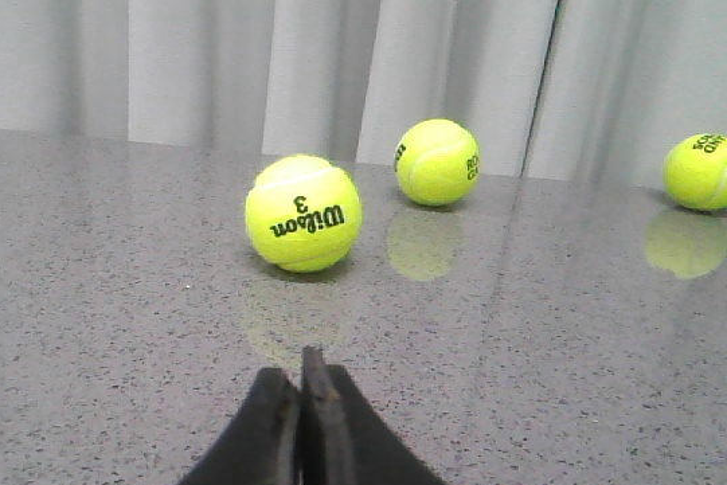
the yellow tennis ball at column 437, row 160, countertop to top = 65 mm.
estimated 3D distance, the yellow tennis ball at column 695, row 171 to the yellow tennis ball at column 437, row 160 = 232 mm.
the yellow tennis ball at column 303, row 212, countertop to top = 67 mm.
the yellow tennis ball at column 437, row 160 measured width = 66 mm.
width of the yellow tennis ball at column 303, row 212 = 70 mm.
